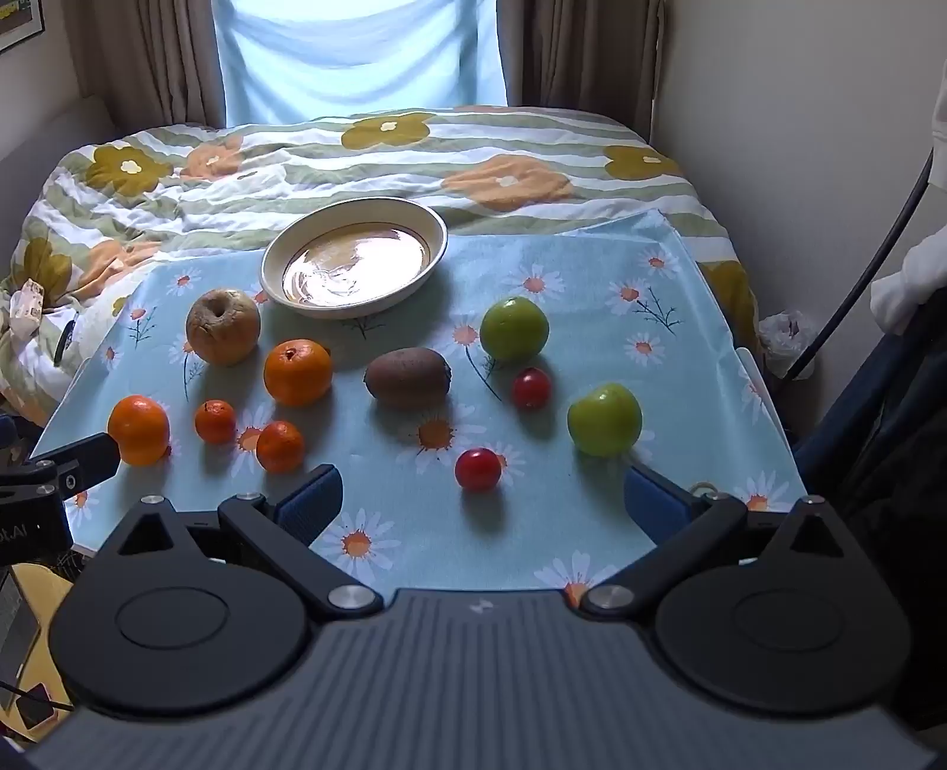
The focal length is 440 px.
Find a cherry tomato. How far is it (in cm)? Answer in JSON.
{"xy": [478, 469], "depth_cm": 28.5}
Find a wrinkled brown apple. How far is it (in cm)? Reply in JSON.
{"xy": [222, 327], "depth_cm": 33.1}
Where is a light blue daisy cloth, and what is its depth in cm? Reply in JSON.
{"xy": [629, 305], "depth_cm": 41.9}
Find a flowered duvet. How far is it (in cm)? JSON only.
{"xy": [133, 204], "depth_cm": 92.0}
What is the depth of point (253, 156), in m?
1.080
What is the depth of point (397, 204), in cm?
48.5
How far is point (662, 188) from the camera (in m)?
0.875
